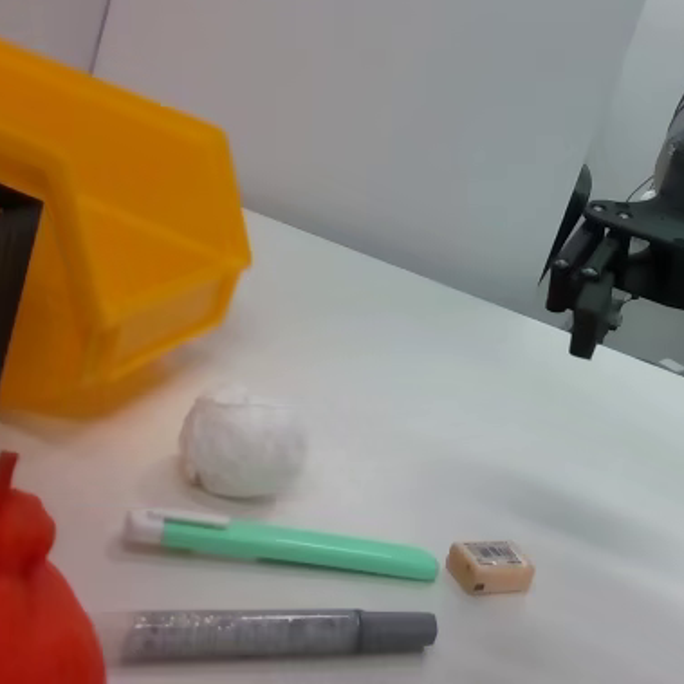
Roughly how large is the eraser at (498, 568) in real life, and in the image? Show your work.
Actual size ≈ 3.8 cm
Edge pixels: (446, 568), (533, 568)
Size in the image = 533 − 446 = 87 px
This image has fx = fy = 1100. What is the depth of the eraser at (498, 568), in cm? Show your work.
Depth = focal length × actual size ÷ size in the image = 1100 × 3.8 ÷ 87 = 48.0 cm
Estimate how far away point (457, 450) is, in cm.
58.9
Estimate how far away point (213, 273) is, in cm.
54.0
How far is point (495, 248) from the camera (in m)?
0.901
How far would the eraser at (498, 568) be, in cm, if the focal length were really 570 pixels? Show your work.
Depth = focal length × actual size ÷ size in the image = 570 × 3.8 ÷ 87 = 24.9 cm
